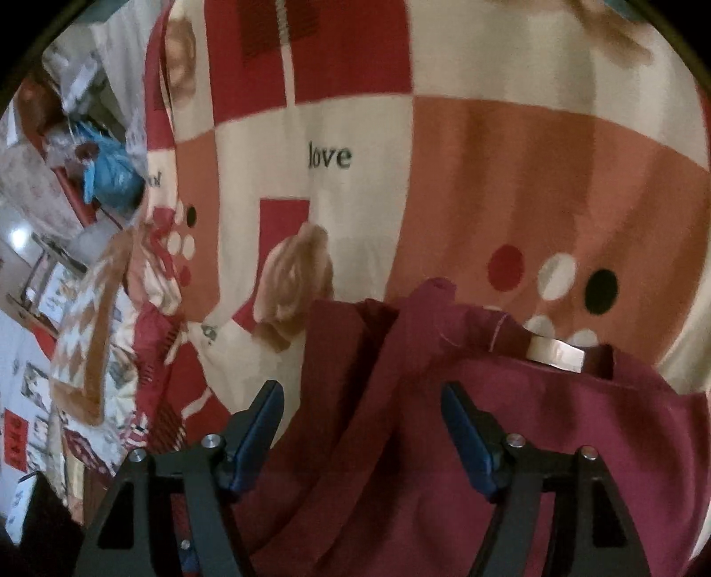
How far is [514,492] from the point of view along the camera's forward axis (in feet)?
0.167

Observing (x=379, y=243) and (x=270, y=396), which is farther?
(x=379, y=243)

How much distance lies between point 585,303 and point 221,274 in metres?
0.409

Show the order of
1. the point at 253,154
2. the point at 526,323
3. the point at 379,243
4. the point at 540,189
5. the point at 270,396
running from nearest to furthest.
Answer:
the point at 270,396 < the point at 540,189 < the point at 526,323 < the point at 379,243 < the point at 253,154

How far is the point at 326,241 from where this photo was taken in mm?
238

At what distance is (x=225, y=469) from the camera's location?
0.207ft

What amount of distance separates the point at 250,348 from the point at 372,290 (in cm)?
14.3

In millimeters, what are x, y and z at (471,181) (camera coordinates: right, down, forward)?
(80, -92, 163)

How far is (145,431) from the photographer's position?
0.239 metres

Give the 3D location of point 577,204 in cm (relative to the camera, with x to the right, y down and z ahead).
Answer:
(14.3, -7.1, 12.4)

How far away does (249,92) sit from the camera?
20.7 centimetres

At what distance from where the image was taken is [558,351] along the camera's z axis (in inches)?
6.17

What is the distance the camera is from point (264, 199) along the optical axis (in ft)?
0.899

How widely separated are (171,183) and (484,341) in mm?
485

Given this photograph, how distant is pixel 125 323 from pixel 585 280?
0.573m

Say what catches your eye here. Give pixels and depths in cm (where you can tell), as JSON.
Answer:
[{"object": "patterned quilt", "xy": [93, 337]}, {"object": "blanket", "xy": [489, 156], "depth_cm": 14.7}, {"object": "maroon garment", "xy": [552, 410], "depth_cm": 13.2}, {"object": "blue bag", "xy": [109, 178]}]

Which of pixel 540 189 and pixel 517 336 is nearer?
pixel 540 189

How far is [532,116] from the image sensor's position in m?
0.114
